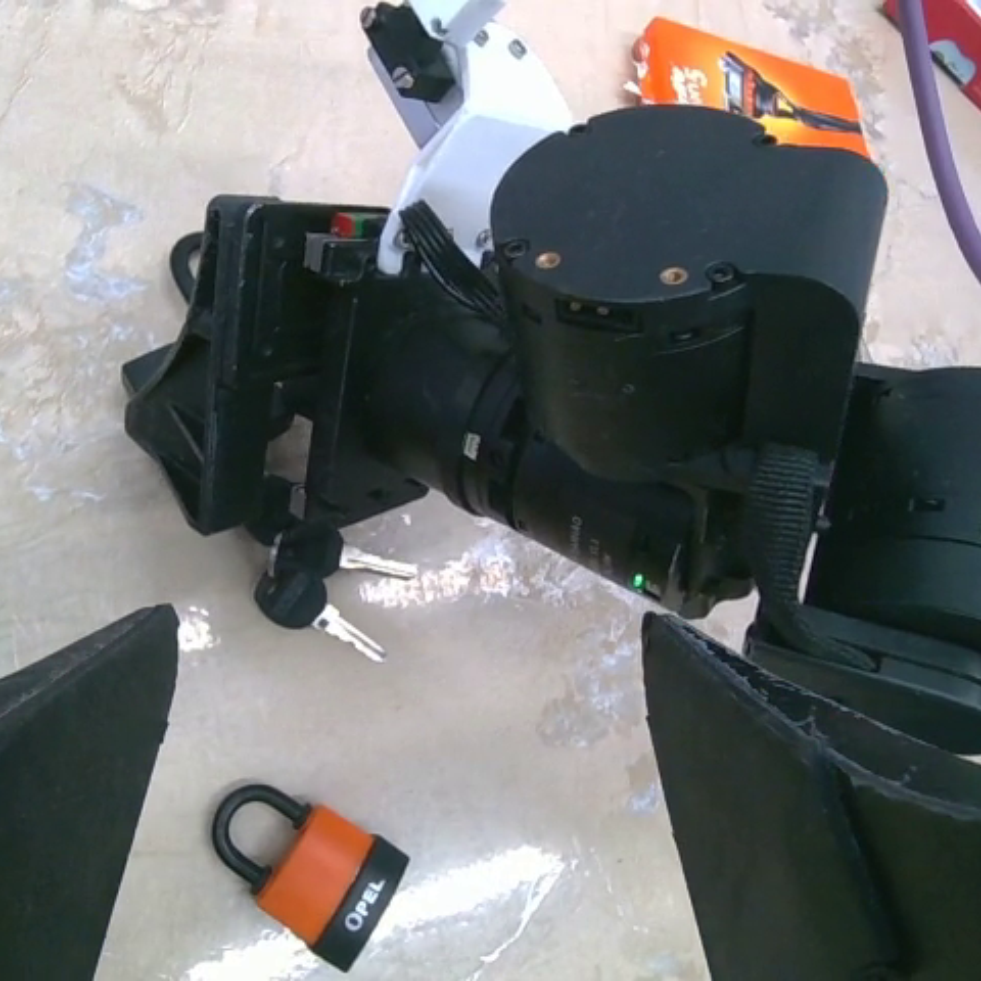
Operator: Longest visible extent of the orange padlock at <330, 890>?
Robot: 7.1 cm, roughly.
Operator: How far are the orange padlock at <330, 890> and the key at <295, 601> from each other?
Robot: That's roughly 10.9 cm.
